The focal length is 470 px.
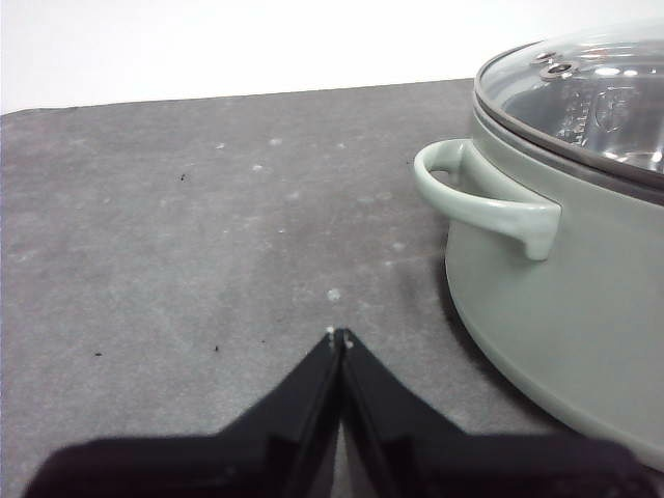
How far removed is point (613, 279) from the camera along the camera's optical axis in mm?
169

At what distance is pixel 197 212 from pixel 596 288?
1.142 feet

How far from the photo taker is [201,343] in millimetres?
297

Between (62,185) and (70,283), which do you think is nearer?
(70,283)

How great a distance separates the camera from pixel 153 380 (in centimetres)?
27.4

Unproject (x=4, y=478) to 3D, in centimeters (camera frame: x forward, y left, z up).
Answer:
(22.8, 16.3, -11.2)

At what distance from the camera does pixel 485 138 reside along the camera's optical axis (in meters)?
0.216

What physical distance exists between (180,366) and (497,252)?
19.3 cm

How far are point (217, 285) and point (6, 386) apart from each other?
13.6 centimetres

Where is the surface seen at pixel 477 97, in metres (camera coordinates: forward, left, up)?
(0.229, -0.067, 0.074)

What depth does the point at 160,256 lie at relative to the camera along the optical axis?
37.8 centimetres

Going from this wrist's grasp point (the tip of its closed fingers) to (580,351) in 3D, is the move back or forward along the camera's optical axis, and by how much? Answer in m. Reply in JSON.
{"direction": "forward", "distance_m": 0.067}

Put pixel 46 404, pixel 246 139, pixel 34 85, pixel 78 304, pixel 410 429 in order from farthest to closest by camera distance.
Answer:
pixel 34 85 > pixel 246 139 > pixel 78 304 > pixel 46 404 > pixel 410 429

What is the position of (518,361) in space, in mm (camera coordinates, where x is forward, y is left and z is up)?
(221, -83, -52)

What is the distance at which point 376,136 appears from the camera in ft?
1.855

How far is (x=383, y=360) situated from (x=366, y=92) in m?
0.523

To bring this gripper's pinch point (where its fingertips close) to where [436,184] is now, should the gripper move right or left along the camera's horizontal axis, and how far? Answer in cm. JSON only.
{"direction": "right", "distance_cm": 3.8}

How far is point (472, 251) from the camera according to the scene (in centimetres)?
23.7

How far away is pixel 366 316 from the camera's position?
12.18 inches

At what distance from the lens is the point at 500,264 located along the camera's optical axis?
21.1cm

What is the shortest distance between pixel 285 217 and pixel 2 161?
0.386 meters

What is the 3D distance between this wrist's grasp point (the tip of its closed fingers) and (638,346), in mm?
117

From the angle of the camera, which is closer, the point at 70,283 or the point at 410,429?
the point at 410,429

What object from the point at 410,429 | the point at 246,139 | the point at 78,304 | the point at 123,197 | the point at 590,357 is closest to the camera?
the point at 410,429

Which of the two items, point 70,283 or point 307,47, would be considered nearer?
point 70,283

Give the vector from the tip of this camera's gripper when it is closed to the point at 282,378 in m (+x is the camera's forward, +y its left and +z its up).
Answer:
(0.148, 0.034, -0.044)

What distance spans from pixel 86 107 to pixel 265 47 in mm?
283
